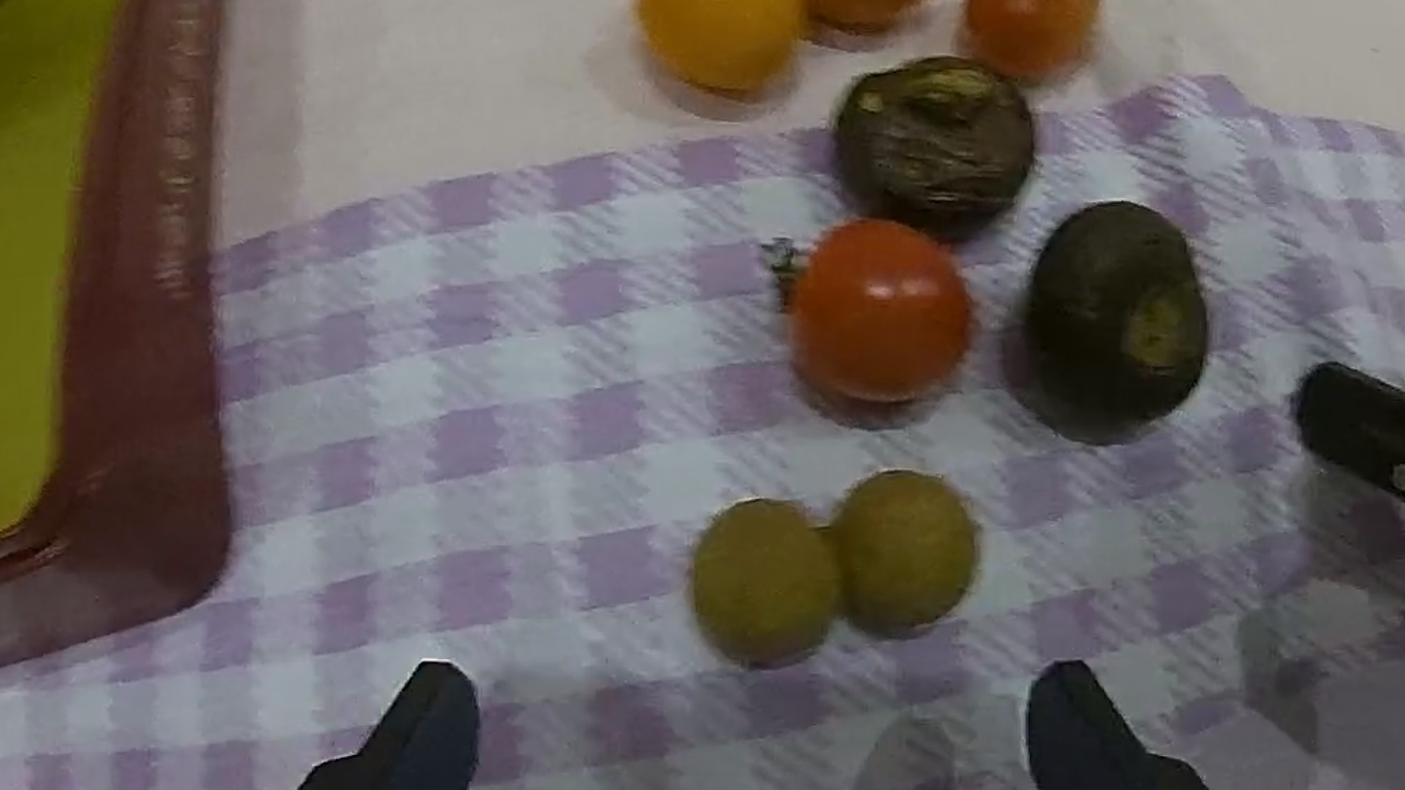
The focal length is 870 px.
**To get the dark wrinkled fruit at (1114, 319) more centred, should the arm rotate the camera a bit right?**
Yes.

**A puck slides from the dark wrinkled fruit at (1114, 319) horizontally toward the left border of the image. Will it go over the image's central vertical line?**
Yes.

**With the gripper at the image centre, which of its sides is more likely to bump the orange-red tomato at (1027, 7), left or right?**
Right.

